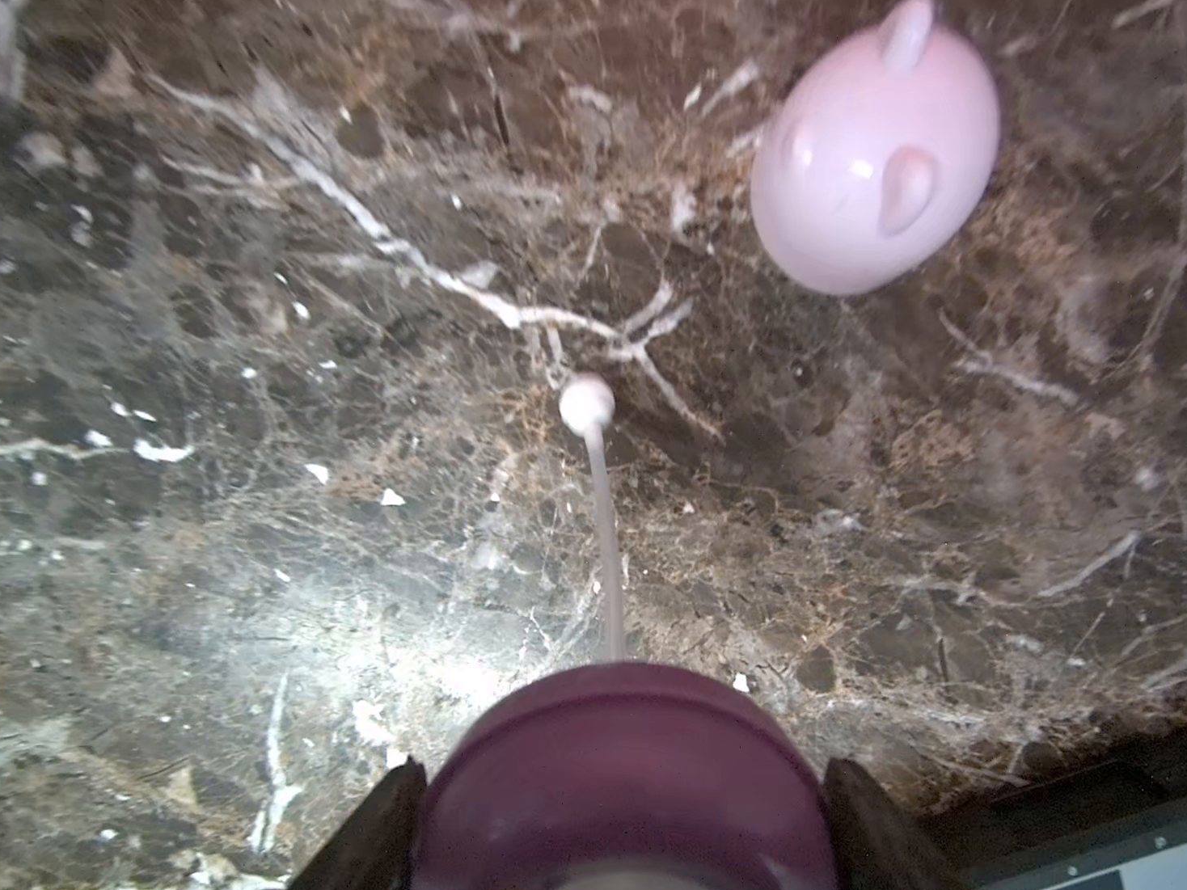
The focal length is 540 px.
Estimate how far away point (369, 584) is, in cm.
20.7
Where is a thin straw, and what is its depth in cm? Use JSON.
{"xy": [607, 554], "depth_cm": 20.7}
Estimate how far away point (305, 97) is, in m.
0.188
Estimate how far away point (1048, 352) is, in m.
0.200
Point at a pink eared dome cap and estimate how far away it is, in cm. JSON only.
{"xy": [876, 151], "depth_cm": 14.7}
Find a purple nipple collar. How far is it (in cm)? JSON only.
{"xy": [623, 731], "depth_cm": 7.4}
